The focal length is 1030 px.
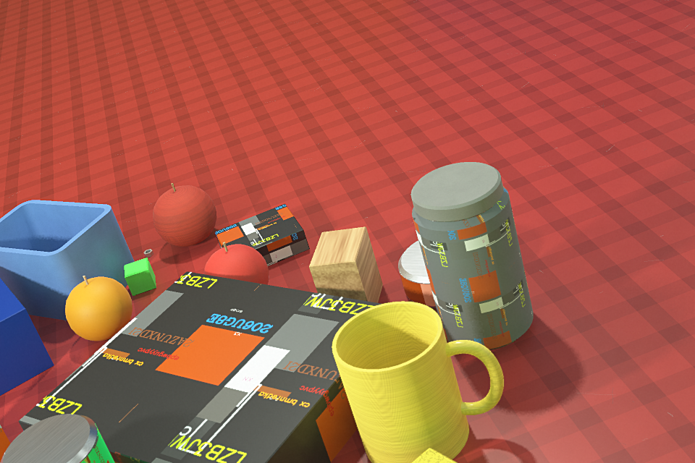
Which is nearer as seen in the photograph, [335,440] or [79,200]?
[335,440]

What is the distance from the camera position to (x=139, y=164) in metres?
1.44

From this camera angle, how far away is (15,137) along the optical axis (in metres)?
1.67

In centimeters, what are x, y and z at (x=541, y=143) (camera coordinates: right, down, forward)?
(22.4, -10.2, 118.8)

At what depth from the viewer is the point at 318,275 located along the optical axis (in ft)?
3.13

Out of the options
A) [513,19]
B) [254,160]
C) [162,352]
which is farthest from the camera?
[513,19]

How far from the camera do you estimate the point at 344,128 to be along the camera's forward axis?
4.485 feet

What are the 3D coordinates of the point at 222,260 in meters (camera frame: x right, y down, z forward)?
(-0.124, 0.029, 1.022)

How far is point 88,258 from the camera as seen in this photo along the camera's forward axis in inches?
43.41

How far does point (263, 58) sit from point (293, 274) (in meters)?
0.70

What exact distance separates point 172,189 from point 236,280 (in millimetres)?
236

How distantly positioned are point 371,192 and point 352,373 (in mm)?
471

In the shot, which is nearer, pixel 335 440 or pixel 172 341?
pixel 335 440

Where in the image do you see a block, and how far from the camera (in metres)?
[346,265], 0.942 metres

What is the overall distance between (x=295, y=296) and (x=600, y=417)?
0.29 m

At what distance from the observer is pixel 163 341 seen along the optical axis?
36.55 inches

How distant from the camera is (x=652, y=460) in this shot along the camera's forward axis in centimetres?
73.6

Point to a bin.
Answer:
(66, 265)

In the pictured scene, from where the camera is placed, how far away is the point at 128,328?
0.96 meters
